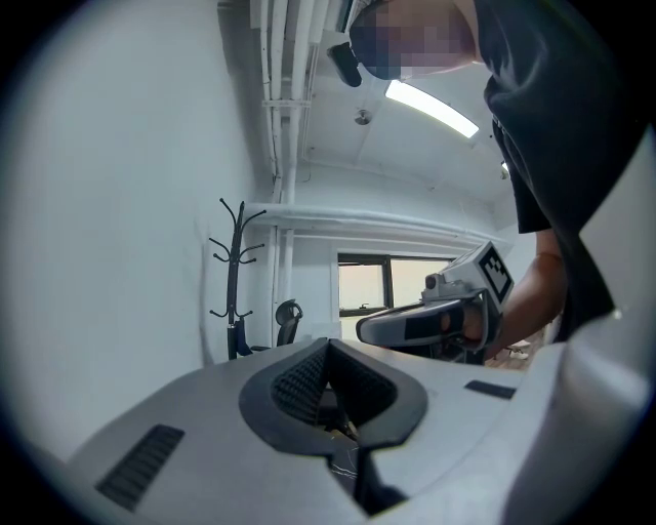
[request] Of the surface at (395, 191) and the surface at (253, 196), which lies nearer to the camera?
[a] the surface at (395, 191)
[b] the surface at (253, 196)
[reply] [b]
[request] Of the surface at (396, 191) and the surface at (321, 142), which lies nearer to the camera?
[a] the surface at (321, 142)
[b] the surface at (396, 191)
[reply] [a]
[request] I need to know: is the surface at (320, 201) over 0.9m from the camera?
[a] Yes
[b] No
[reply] [a]
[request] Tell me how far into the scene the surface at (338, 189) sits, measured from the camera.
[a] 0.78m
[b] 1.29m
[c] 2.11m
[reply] [c]
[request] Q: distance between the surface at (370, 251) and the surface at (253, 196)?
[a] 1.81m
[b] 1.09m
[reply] [a]
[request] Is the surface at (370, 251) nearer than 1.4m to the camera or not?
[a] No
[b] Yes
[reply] [a]
